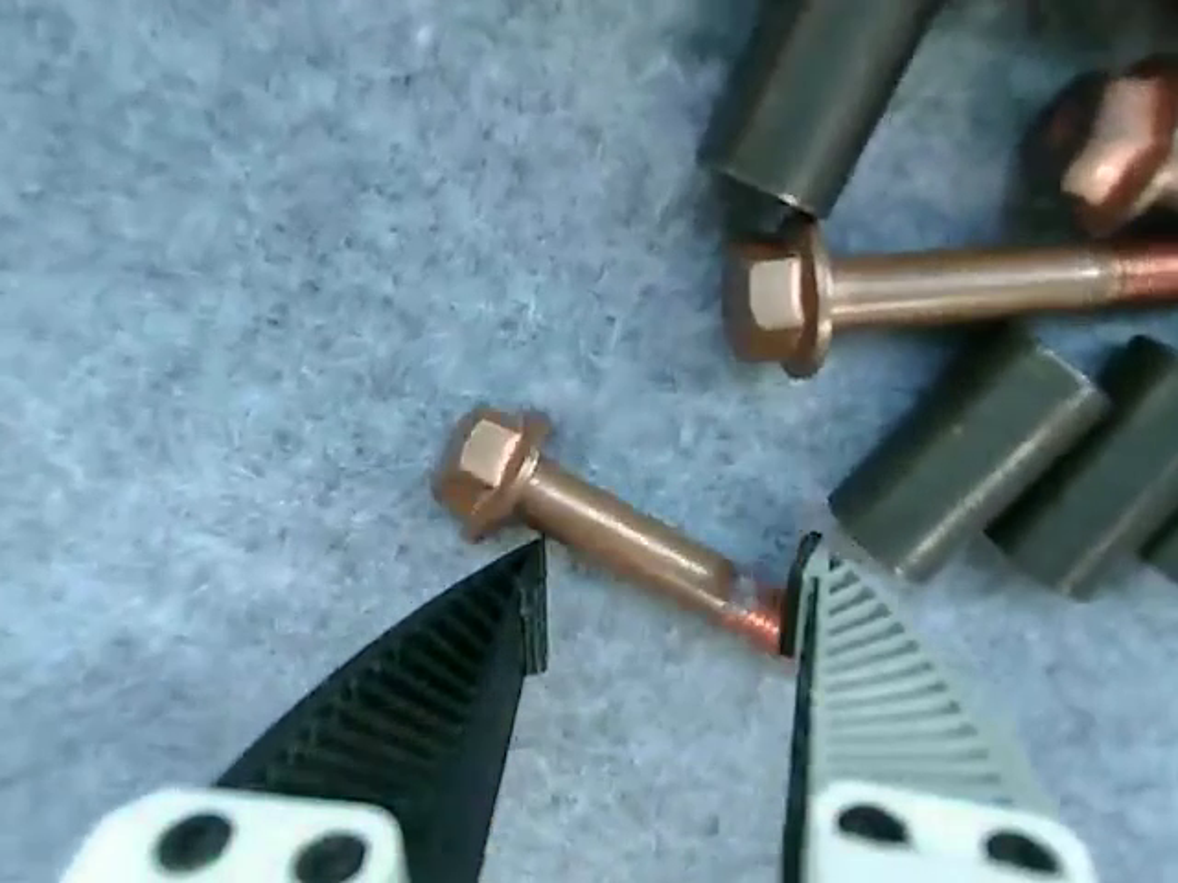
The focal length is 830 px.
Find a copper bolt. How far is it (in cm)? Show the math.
Position in the image: (591, 519)
Endpoints: (445, 452), (732, 563)
Size in the image = √((732 − 445)² + (563 − 452)²) = 308 px
Actual size ≈ 4.4 cm
Distance from the camera = focal length × actual size ÷ size in the image = 830 × 4.4 ÷ 308 = 11.9 cm
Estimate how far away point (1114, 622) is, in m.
0.130
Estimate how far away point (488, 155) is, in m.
0.101
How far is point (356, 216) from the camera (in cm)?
10.4
